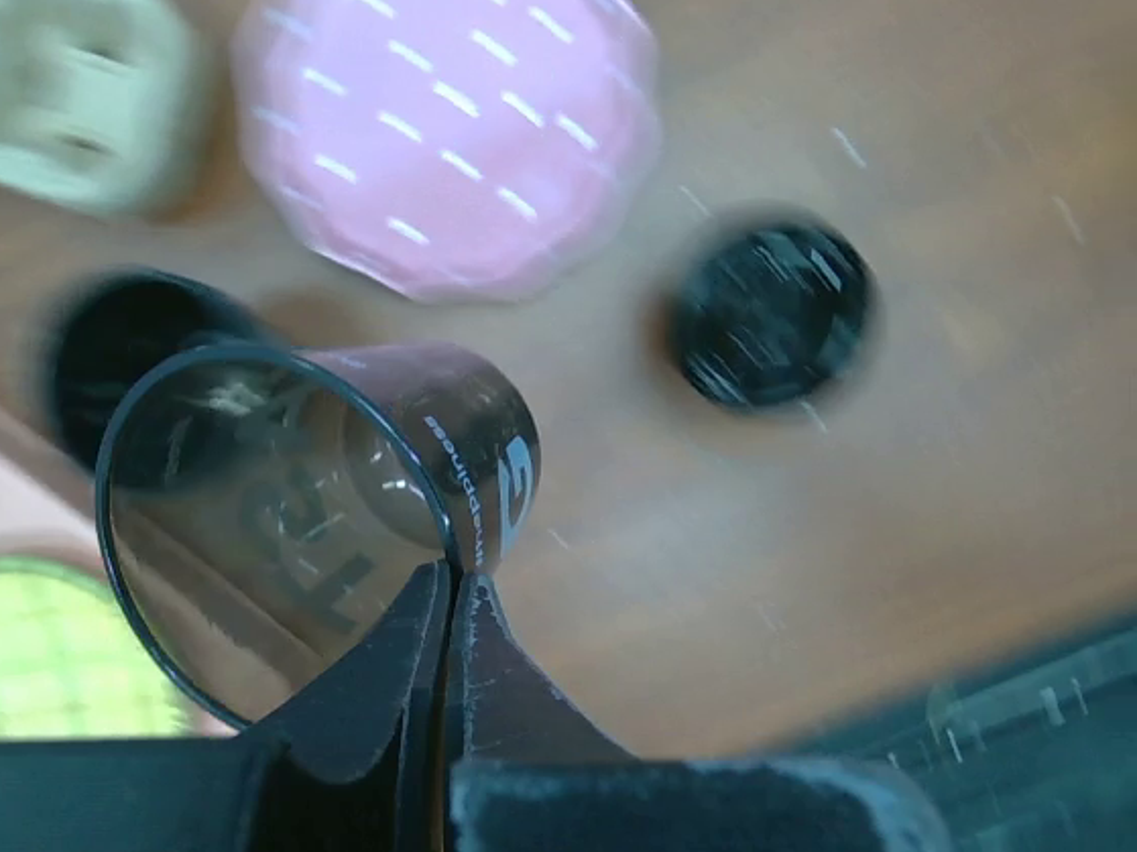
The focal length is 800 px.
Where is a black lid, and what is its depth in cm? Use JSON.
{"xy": [773, 310], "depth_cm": 36.2}
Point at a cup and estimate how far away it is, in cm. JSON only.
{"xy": [135, 316], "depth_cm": 32.1}
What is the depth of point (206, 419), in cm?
17.4
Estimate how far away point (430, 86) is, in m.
0.40
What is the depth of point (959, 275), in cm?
41.2
